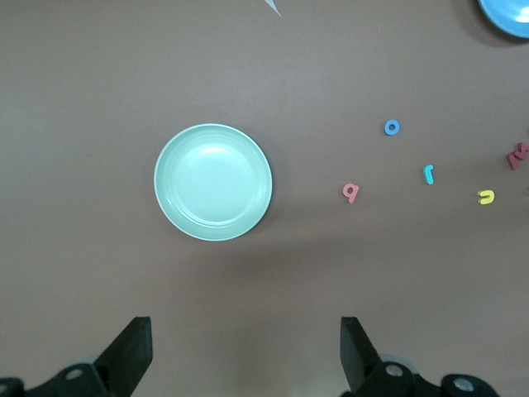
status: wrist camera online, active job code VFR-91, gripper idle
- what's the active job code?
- the active job code is VFR-91.
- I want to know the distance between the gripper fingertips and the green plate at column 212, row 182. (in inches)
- 16.2 inches.
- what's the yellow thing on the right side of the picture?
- it's a small yellow character that looks like a number or letter.
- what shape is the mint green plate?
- it's round.
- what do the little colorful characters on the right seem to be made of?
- they look like they're made of plastic or foam.
